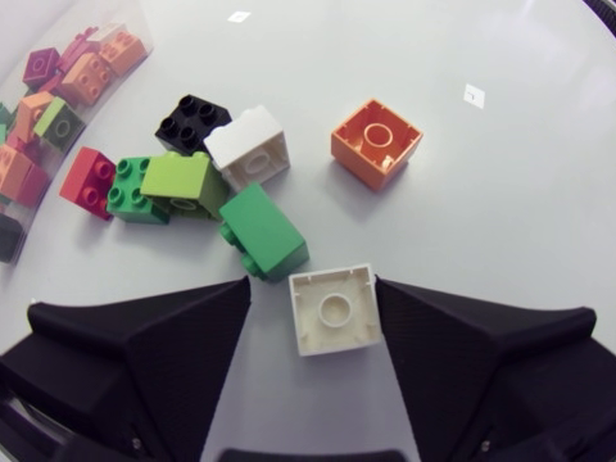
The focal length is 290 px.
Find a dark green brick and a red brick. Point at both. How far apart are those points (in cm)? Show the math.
Dark green brick: at (262, 231), depth ≈ 10.5 cm
Red brick: at (87, 181), depth ≈ 12.1 cm
Difference across the image ≈ 10.4 cm
Depth difference = 12.1 - 10.5 = 1.6 cm
Total distance = √(difference across the image² + depth difference²) = √(10.4² + 1.6²) = 10.5 cm
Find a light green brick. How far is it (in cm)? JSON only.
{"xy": [185, 182], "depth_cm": 11.4}
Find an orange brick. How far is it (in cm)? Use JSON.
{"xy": [375, 143], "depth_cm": 13.8}
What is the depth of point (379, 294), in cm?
9.9
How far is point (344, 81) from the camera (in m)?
0.17
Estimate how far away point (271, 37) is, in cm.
18.8
